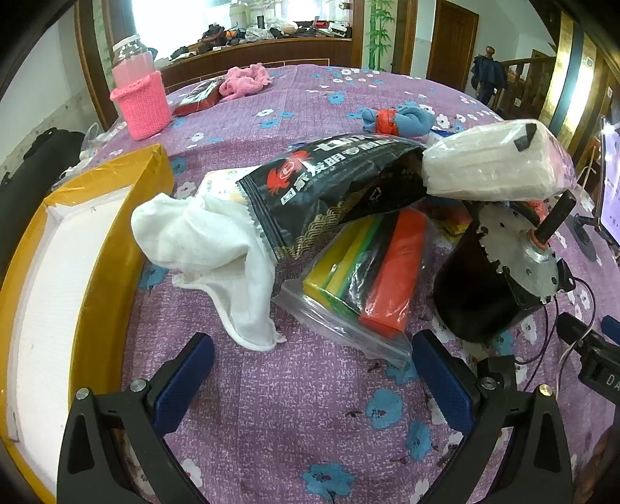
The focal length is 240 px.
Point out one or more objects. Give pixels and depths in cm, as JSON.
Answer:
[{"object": "purple flowered tabletop", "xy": [302, 407], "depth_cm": 9.1}, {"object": "black motor", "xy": [496, 279], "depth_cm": 7.6}]

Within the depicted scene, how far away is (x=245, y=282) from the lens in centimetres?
9.4

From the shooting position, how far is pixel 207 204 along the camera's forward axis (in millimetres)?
91

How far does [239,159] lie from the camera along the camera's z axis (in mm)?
193

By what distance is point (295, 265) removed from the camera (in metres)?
0.128

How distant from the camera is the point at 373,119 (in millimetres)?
210

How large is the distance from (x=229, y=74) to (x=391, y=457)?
1.760 ft

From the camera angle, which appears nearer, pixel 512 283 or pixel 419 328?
pixel 512 283

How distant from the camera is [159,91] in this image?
235 millimetres

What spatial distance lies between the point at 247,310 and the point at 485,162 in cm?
10.5

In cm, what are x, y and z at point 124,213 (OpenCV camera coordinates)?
(-12.3, -3.4, 11.8)

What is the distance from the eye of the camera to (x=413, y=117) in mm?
191

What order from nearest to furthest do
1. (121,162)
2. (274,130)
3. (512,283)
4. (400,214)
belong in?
(512,283) < (400,214) < (121,162) < (274,130)

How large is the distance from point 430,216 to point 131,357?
213mm

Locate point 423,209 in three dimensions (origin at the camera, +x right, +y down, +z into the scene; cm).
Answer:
(7.9, -4.0, 15.5)

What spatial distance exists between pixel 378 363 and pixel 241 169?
0.155 m

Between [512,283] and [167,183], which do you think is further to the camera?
[167,183]

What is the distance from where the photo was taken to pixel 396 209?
0.129m
